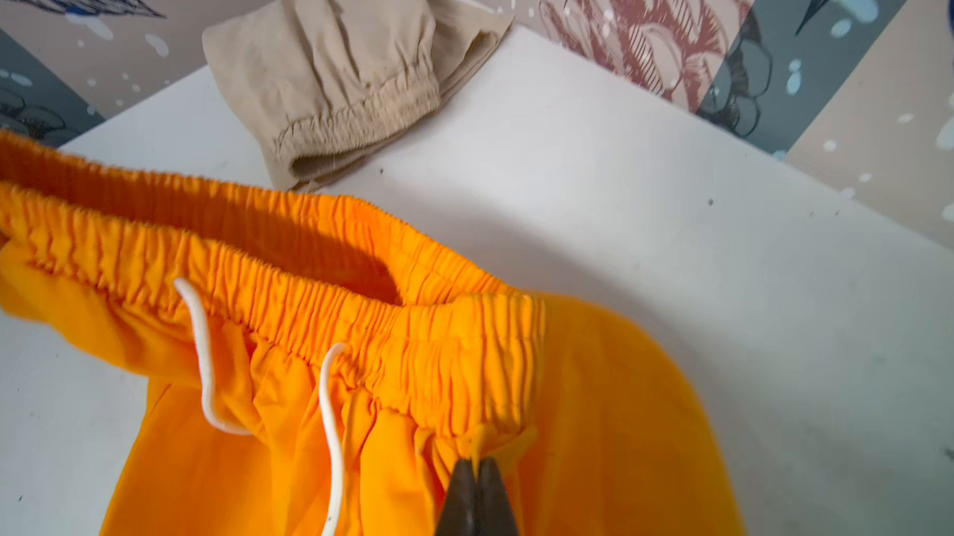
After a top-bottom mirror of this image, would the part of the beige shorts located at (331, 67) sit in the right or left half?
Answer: left
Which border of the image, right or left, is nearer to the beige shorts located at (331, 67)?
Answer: left
